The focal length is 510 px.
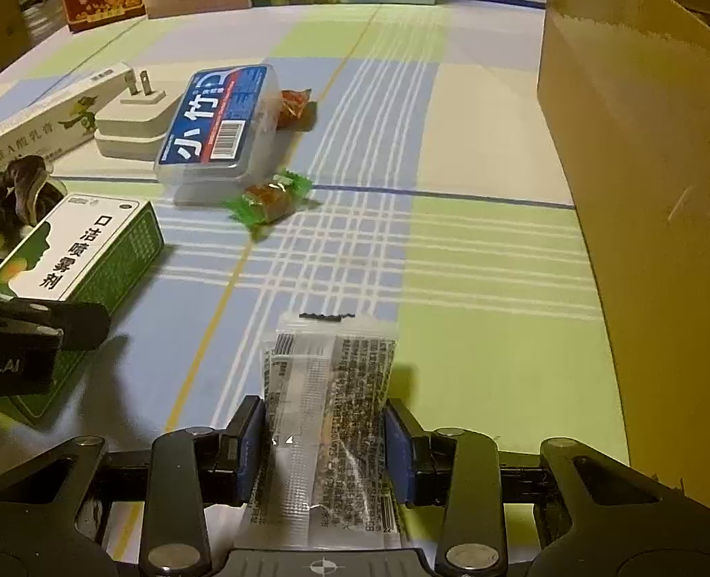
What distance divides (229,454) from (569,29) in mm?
262

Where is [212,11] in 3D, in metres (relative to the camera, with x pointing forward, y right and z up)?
(0.497, -0.156, 0.312)

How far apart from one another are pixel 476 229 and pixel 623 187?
0.080 metres

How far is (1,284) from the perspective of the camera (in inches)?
7.17

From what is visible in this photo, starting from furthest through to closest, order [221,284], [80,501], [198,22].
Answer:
[198,22] > [221,284] > [80,501]

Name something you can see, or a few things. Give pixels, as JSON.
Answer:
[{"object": "clear snack packet", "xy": [330, 401]}]

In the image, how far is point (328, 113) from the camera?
12.61 inches

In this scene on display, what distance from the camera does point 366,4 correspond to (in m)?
0.480

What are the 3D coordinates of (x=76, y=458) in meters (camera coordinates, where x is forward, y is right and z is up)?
(0.076, -0.048, -0.030)

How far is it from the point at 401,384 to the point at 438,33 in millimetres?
360

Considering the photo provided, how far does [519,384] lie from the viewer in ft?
0.598

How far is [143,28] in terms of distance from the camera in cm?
48.3

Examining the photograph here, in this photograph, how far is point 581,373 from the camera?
0.183 m

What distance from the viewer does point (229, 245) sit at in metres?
0.240

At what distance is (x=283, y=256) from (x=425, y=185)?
8.7cm

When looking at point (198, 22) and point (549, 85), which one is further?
point (198, 22)

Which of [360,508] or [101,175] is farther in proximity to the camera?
[101,175]

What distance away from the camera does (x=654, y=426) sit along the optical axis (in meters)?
0.136
